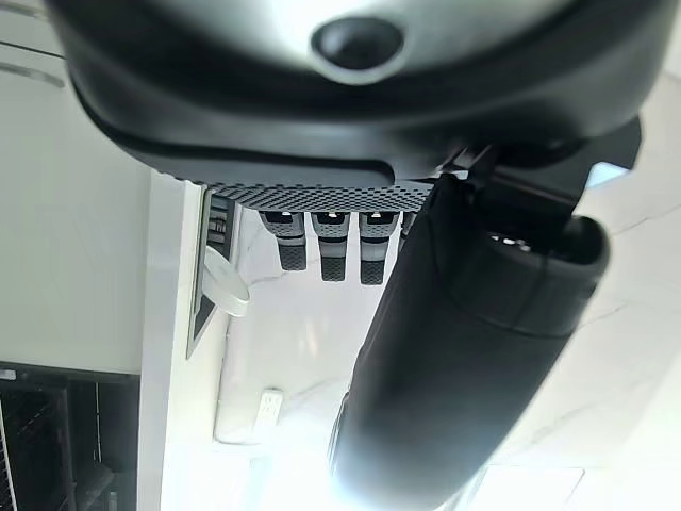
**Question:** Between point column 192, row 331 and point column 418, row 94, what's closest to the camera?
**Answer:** point column 418, row 94

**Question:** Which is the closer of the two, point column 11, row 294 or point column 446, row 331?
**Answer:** point column 446, row 331

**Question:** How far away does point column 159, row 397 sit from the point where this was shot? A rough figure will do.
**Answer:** 467 millimeters

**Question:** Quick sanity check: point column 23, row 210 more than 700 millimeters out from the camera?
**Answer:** no

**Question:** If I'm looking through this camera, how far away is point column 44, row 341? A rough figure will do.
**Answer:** 449 millimeters

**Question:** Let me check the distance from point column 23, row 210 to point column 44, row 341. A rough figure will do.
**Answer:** 184 millimeters

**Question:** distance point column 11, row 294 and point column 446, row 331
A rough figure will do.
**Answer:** 599 millimeters

